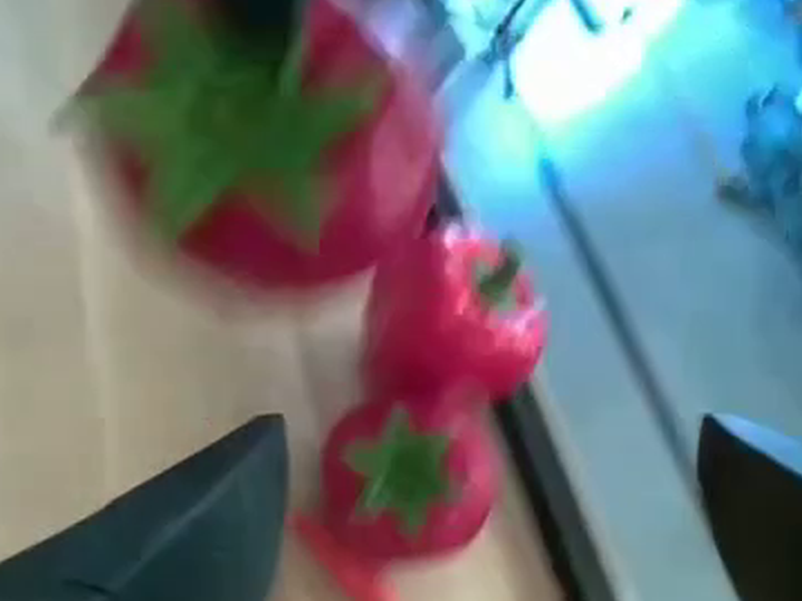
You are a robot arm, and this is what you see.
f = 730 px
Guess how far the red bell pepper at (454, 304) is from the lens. The depth is 0.295 metres.
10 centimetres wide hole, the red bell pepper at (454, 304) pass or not yep
